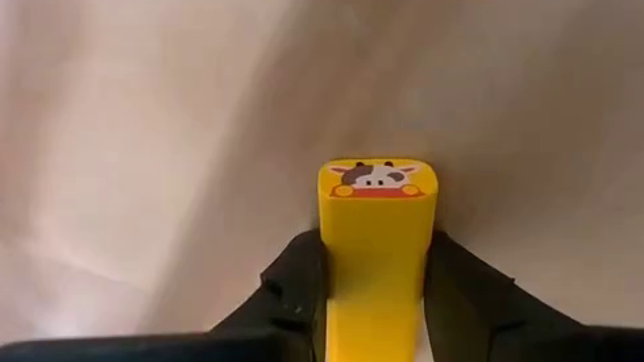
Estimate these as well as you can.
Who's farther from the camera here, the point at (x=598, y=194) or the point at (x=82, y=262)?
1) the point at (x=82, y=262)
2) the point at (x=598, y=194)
1
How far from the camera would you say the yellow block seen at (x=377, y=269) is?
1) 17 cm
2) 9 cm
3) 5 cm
2
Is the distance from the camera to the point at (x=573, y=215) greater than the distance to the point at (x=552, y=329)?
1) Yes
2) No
1
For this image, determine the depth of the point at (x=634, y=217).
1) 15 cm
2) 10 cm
2
